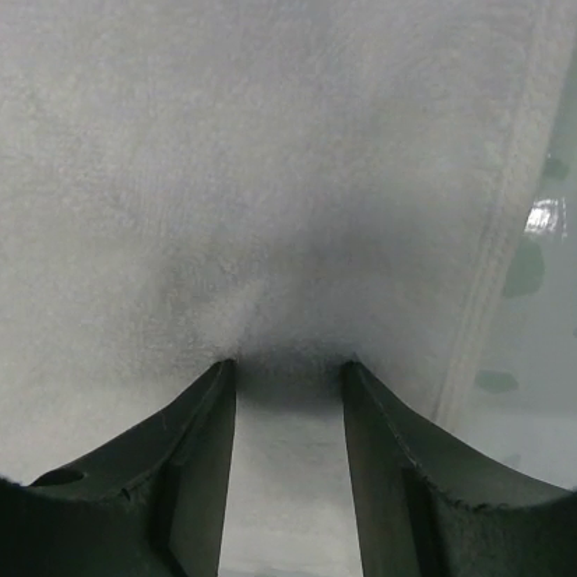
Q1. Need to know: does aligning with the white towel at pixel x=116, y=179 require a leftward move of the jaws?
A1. yes

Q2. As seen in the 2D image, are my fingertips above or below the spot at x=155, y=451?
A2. above

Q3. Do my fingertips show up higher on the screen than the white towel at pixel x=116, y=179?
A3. no

